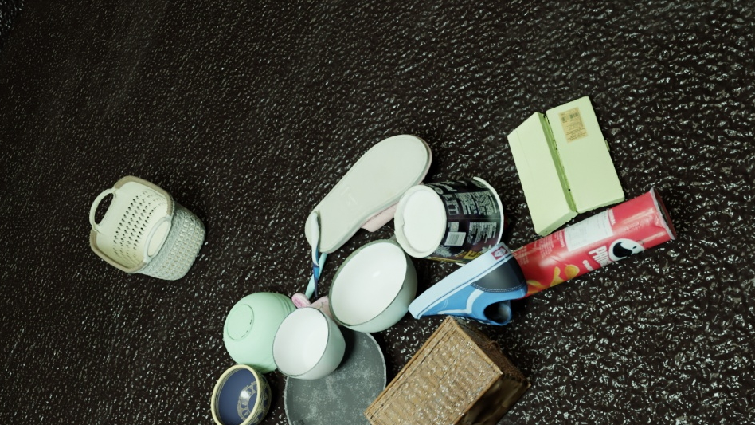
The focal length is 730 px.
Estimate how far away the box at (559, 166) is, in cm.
106.4
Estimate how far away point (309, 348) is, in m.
1.13
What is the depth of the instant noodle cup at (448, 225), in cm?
107.7
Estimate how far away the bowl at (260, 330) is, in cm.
129.4
